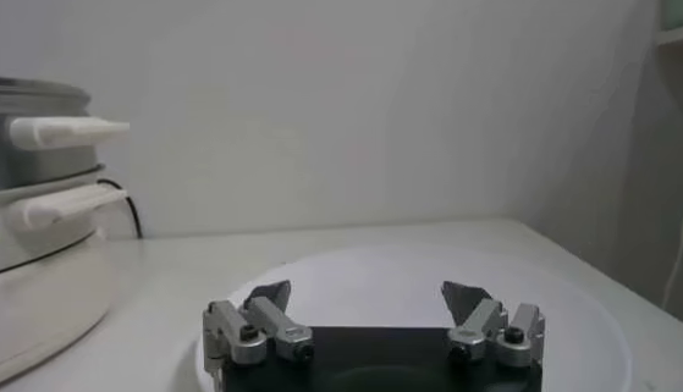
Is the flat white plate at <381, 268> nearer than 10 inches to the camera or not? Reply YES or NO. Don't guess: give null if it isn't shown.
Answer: NO
